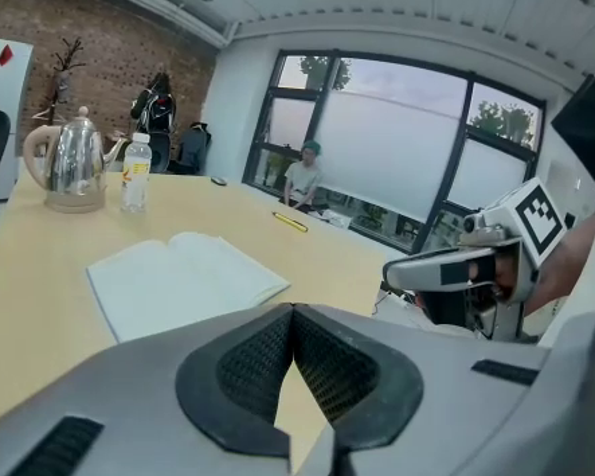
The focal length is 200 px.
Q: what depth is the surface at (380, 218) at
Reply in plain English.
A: 7.4 ft, roughly.
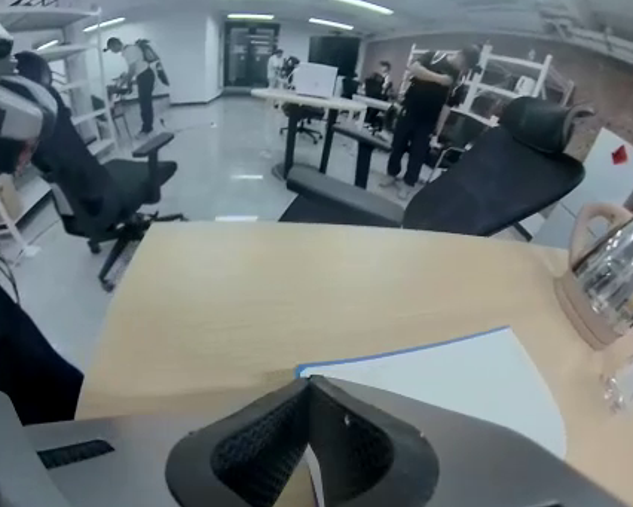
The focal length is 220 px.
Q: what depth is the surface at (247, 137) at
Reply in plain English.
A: 9.9 ft, roughly.
